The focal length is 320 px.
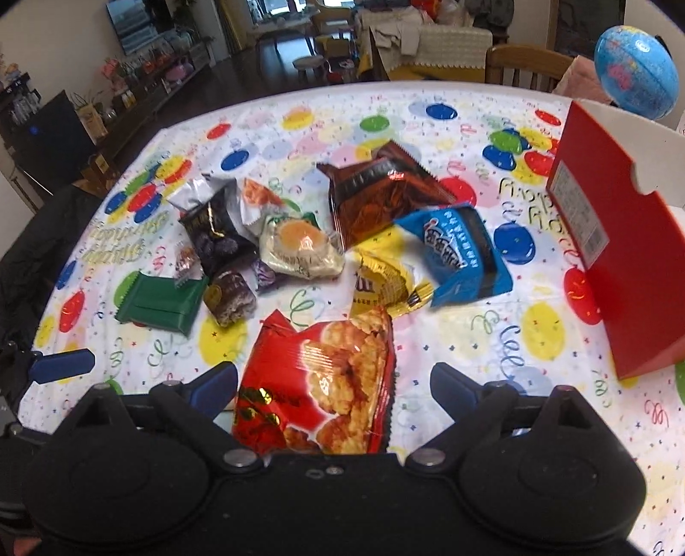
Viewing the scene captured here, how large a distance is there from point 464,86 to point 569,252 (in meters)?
0.356

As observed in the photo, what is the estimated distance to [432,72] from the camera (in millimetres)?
1509

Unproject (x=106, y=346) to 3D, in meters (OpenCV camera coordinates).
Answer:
(-0.213, 0.051, 0.238)

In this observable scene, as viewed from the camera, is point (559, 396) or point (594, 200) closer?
point (559, 396)

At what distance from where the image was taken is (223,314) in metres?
0.216

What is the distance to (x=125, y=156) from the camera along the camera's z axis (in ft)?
6.407

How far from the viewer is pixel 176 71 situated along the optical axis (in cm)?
252.9

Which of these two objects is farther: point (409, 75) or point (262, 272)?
point (409, 75)

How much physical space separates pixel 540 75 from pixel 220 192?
89.2 cm

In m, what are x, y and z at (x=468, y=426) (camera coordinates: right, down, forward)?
(0.032, 0.032, 0.067)

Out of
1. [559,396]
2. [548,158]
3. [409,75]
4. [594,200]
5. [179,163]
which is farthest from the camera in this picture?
[409,75]

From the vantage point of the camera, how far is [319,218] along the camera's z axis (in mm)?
279

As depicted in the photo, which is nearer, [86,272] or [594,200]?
[594,200]

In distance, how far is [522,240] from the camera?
0.775 feet

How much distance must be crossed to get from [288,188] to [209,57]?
442.4 cm

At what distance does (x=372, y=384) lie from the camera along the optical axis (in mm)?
149

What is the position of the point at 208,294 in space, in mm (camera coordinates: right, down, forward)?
(-95, 2, 225)

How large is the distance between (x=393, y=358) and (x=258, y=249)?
141 mm

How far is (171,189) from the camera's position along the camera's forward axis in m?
0.353

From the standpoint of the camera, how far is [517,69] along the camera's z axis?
577 millimetres

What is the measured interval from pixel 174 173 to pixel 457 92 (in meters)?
0.435

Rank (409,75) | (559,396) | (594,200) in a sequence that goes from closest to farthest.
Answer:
(559,396)
(594,200)
(409,75)

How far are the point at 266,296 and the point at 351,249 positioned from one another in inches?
3.04
